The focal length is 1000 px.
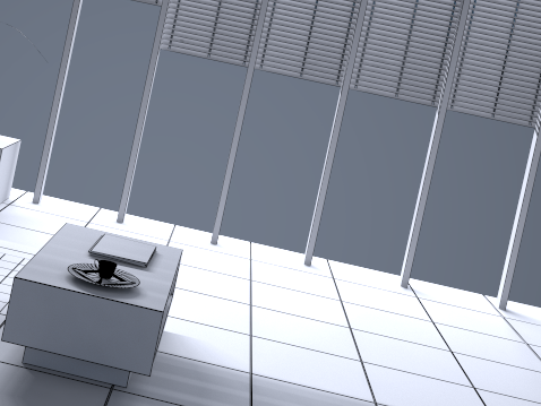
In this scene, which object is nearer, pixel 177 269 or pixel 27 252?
pixel 177 269

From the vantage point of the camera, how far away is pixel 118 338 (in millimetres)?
4270

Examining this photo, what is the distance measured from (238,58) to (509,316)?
8.79 feet

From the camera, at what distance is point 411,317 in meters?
6.83

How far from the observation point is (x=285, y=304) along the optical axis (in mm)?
6380

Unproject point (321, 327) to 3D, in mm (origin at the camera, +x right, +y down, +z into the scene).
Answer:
(290, 713, 6081)

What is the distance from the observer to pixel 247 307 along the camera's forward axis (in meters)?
6.12

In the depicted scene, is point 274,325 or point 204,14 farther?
point 204,14

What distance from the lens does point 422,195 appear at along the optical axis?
24.8 ft

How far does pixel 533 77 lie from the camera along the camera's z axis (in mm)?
7534

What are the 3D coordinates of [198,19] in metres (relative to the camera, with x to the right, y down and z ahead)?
(-0.53, -1.38, 7.43)

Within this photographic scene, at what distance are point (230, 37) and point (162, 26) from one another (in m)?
0.53

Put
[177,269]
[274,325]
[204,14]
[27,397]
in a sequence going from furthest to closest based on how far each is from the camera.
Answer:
[204,14] → [274,325] → [177,269] → [27,397]

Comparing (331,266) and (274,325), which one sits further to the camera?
(331,266)

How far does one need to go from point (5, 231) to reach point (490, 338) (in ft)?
10.5

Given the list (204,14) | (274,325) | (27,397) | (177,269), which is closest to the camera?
(27,397)

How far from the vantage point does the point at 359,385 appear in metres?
5.22

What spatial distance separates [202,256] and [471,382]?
2.15 meters

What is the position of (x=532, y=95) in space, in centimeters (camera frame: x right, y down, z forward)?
(192, -81, 758)

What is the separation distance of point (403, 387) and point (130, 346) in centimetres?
168

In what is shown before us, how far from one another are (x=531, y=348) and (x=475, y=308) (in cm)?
81

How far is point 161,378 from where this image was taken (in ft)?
15.2

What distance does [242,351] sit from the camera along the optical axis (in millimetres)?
5289
